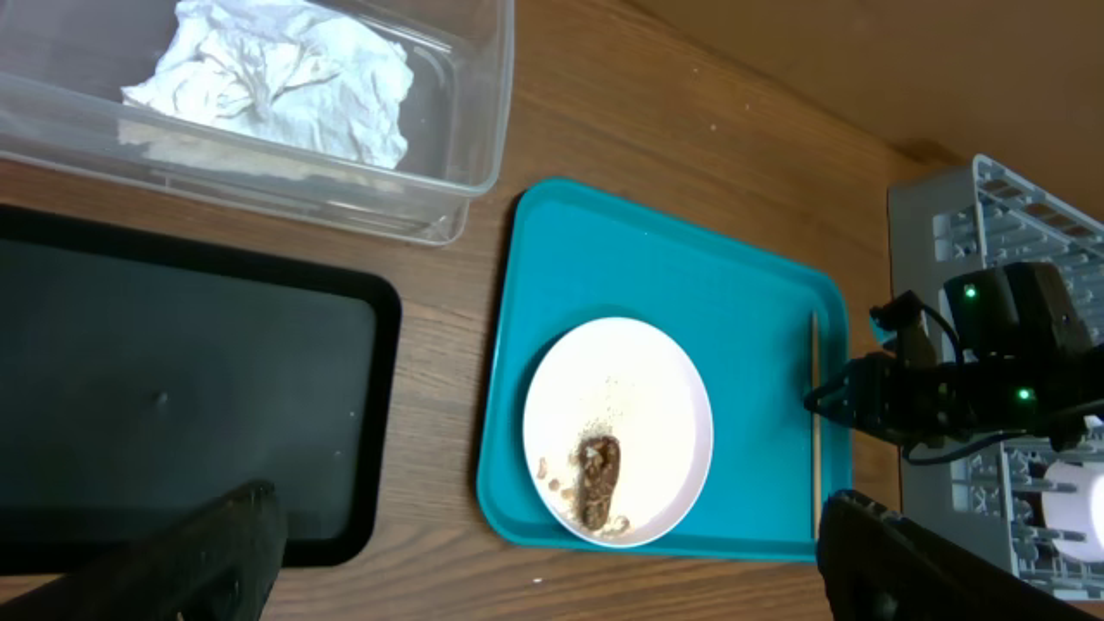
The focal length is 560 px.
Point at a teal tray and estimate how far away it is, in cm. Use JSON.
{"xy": [611, 259], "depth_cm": 51.5}
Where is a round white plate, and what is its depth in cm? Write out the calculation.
Position in the image: (614, 387)
Endpoints: (617, 318), (617, 545)
Span in pixels = 545 - 318 = 227 px
Physical span: about 18.5 cm
Depth = focal length * physical span / span in pixels = 560 * 18.5 / 227 = 45.6 cm
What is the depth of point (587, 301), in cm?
49.4
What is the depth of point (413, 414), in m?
0.410
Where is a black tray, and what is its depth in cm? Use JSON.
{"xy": [197, 354], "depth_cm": 35.6}
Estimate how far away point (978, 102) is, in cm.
66.7
